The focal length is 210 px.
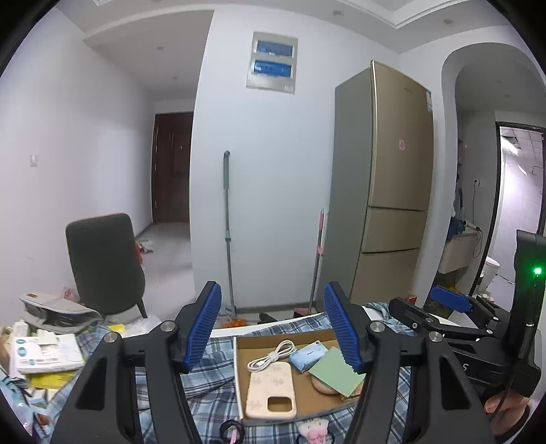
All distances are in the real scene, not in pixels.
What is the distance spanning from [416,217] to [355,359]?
1.32 m

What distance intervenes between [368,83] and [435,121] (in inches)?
30.49

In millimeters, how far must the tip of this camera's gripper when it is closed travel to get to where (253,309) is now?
1548

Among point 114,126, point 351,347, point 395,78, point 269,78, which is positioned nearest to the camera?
point 351,347

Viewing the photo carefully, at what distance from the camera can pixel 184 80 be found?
7.680 feet

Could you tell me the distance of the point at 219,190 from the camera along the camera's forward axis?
1281mm

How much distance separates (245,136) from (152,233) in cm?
283.9

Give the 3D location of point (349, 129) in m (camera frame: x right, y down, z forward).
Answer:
(0.470, -0.620, 1.116)

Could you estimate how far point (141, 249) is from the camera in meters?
2.46

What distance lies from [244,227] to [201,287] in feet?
1.82

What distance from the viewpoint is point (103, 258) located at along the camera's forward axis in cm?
70.6

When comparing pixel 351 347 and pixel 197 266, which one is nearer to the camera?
pixel 351 347

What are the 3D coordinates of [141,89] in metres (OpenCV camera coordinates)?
(-2.072, -2.225, 2.247)

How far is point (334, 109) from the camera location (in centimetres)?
126.8

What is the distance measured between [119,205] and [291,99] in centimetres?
250.8

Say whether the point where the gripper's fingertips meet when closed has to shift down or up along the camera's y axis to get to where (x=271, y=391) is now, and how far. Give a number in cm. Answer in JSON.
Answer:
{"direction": "down", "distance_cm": 21.8}

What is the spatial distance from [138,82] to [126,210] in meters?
1.98

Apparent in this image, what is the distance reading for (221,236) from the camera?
4.457 ft

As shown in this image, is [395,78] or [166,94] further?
[166,94]

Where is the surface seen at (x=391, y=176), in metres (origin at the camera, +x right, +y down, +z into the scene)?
(0.626, -0.283, 0.949)

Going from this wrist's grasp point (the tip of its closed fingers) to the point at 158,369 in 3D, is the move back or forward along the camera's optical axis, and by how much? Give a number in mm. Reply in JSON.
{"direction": "back", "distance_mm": 82}

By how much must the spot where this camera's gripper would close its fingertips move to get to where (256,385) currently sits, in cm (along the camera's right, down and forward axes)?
(-2.7, 21.7, 14.3)

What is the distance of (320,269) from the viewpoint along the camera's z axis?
5.240 ft

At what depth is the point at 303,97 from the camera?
121.0 cm

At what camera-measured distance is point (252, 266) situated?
1461 mm

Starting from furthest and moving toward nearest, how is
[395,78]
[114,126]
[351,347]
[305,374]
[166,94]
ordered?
[166,94], [114,126], [395,78], [305,374], [351,347]
